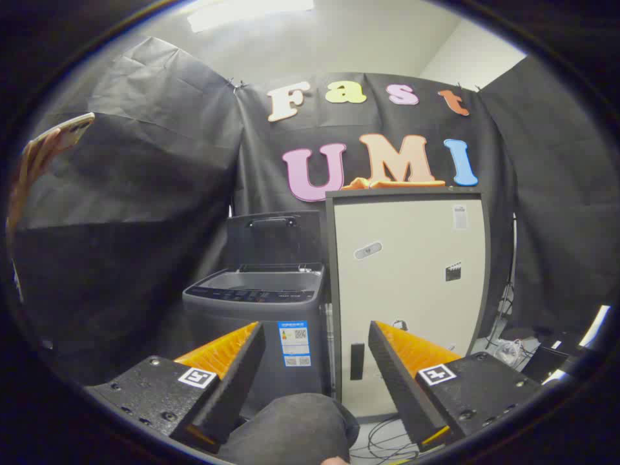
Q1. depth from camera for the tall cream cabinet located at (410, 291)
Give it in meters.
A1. ~0.378 meters

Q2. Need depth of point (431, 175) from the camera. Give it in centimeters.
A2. ~81.4 centimeters

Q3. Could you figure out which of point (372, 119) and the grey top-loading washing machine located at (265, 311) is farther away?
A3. point (372, 119)

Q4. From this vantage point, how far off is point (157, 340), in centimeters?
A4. ~50.3 centimeters

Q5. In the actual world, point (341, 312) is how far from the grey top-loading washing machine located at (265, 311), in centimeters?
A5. ~16.4 centimeters

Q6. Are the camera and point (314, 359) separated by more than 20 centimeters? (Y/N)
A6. Y

